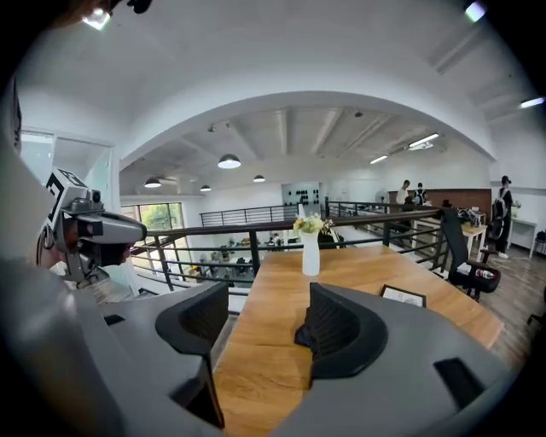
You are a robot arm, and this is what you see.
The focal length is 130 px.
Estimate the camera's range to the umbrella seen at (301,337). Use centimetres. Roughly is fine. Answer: roughly 29 centimetres
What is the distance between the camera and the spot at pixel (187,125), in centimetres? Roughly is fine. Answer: roughly 111 centimetres
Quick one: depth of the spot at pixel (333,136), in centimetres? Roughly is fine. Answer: roughly 428 centimetres
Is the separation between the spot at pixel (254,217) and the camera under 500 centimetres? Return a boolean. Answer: false
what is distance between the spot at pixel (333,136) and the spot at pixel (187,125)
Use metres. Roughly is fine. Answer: roughly 5.06 metres
